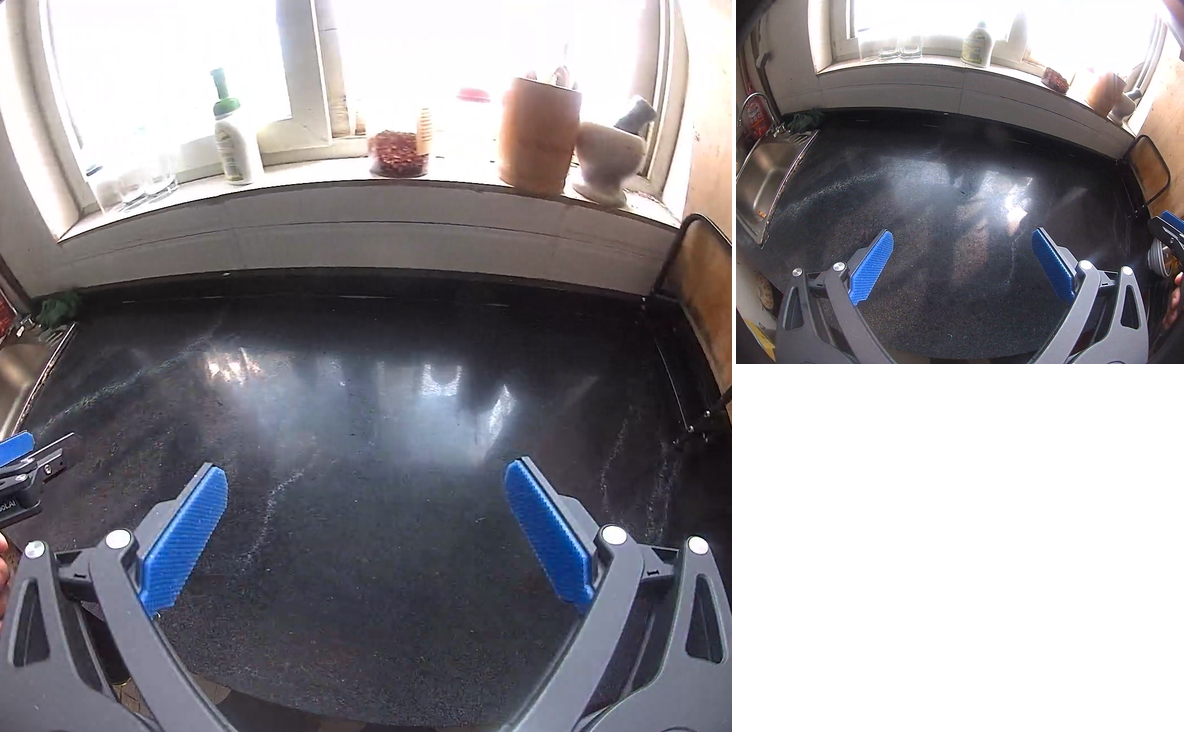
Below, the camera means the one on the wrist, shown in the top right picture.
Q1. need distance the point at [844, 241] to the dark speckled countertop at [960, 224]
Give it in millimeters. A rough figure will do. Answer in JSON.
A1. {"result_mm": 219}

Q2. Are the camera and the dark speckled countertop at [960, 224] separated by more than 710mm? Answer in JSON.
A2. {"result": false}

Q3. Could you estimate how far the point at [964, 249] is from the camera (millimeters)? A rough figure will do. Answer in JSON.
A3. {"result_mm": 279}

